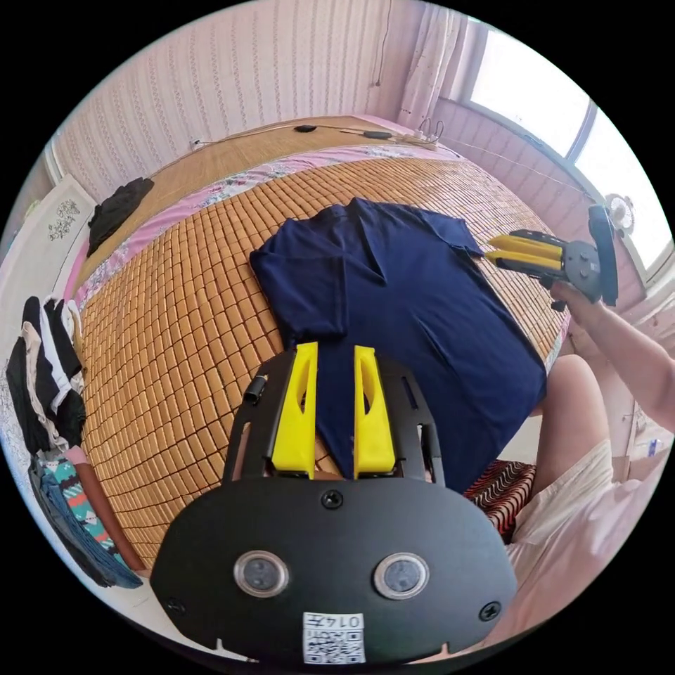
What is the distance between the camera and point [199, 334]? approximately 32.7 centimeters
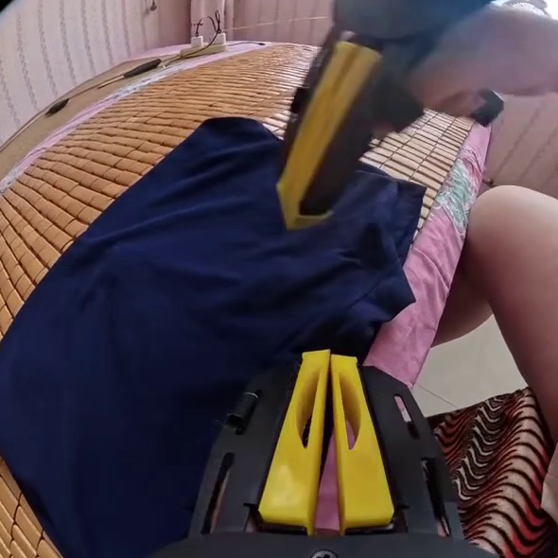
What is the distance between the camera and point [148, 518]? approximately 12.9 centimeters
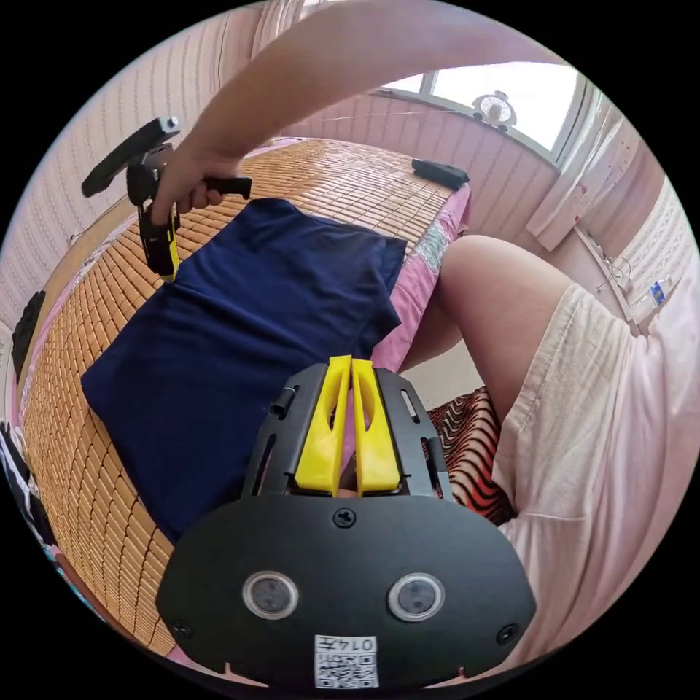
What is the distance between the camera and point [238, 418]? approximately 18.8 centimeters
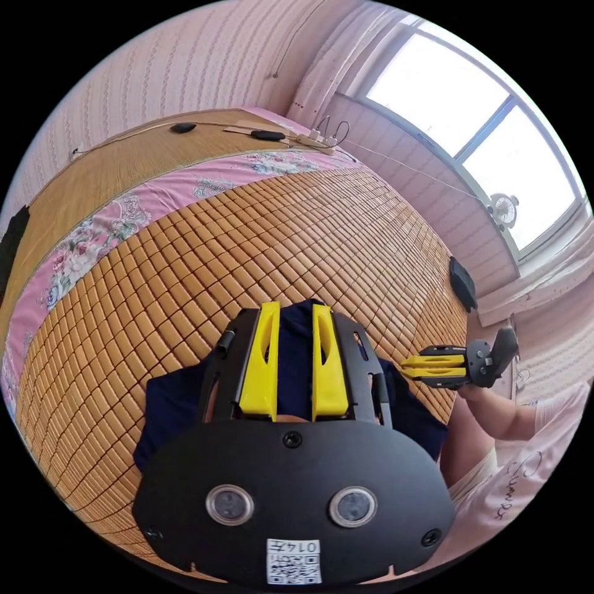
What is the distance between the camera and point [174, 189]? approximately 33.0 centimeters
